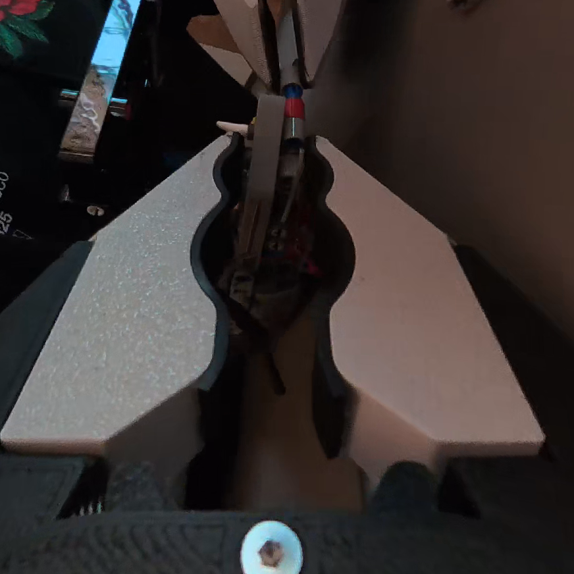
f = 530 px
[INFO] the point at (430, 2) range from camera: 15.5 centimetres
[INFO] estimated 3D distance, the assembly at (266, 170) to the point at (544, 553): 11.1 centimetres
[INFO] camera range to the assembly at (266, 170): 14.6 centimetres
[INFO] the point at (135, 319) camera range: 8.1 centimetres
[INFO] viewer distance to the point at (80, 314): 8.1 centimetres
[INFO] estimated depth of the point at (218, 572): 5.5 centimetres
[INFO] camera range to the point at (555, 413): 7.2 centimetres
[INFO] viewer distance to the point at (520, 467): 6.7 centimetres
